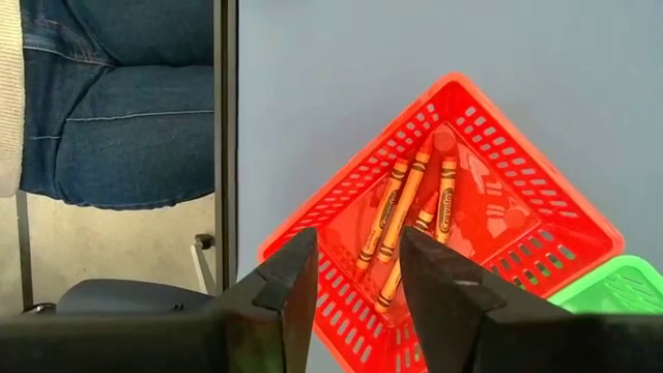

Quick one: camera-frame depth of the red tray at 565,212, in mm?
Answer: ~167 millimetres
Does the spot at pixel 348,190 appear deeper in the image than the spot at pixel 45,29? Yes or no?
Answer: No
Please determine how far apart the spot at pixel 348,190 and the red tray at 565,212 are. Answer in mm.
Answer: ~115 millimetres
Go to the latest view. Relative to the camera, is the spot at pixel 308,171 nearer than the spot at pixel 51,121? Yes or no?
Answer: Yes
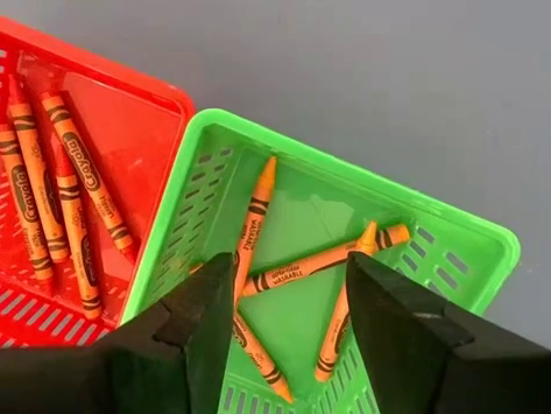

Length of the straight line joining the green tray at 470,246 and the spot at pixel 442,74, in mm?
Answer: ~73 millimetres
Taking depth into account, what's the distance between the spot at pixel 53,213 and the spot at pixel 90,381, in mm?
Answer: ~175 millimetres
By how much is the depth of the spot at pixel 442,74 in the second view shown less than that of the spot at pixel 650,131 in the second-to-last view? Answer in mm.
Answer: 25 millimetres
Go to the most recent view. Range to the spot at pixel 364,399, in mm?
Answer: ~168 millimetres
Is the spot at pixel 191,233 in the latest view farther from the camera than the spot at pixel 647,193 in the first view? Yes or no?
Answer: No
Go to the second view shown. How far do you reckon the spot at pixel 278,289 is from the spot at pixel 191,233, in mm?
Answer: ~57 millimetres
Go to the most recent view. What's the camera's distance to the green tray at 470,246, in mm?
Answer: ~137 millimetres
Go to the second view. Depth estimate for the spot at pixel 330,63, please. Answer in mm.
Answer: ~162 millimetres
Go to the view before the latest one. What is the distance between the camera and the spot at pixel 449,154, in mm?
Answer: ~216 millimetres
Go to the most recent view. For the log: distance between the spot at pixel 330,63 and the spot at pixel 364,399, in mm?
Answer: ~146 millimetres
